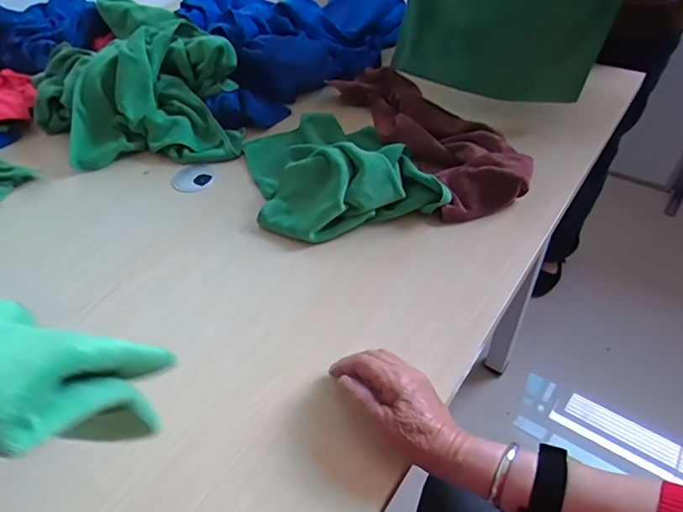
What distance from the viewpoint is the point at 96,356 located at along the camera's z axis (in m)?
0.272

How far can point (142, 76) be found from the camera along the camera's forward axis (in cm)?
80.6

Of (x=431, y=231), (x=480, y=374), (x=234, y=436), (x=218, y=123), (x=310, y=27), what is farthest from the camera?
(x=480, y=374)

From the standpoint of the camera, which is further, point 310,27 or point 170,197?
point 310,27

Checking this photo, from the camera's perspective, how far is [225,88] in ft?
2.841

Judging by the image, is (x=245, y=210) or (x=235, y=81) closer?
(x=245, y=210)

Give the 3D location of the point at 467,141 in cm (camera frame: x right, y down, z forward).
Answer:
(19.2, -17.5, 74.0)

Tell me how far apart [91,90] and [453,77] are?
0.631 m

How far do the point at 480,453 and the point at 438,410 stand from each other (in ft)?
0.158

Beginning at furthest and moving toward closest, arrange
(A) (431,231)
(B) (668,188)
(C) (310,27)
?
(B) (668,188) → (C) (310,27) → (A) (431,231)

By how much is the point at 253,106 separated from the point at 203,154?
5.26 inches

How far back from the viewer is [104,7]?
1.097 meters

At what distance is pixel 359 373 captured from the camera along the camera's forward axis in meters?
0.454

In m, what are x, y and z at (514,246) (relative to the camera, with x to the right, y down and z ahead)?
(0.286, -0.016, 0.802)

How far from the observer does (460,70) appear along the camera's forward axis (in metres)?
0.892

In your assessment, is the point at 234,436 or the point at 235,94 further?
the point at 235,94

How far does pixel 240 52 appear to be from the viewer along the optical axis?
88.6 cm

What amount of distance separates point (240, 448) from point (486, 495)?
0.706 feet

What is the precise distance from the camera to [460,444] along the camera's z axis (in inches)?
16.17

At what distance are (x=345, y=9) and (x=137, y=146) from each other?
57.9 cm

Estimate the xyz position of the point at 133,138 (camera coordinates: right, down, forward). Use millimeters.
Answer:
(-349, -199, 820)

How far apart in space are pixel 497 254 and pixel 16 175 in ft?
2.571

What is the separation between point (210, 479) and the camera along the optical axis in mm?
431
